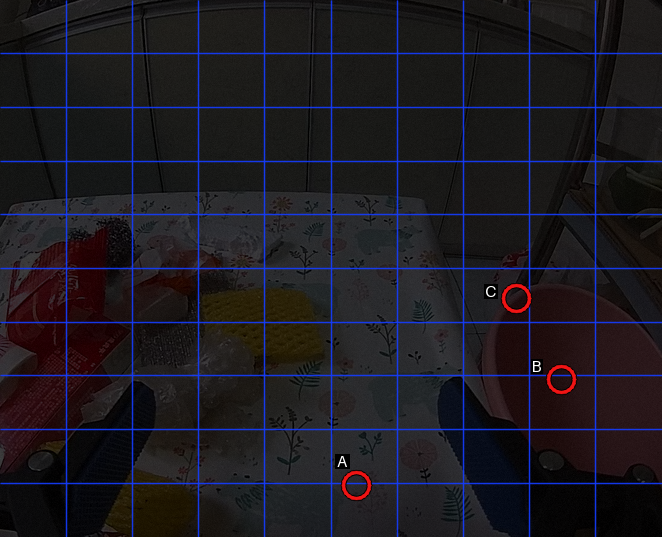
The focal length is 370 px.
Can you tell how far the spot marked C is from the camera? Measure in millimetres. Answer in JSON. {"estimate_mm": 295}
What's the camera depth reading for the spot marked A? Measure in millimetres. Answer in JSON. {"estimate_mm": 184}
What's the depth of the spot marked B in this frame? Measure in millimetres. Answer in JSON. {"estimate_mm": 355}
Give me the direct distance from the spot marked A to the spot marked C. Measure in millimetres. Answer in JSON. {"estimate_mm": 206}
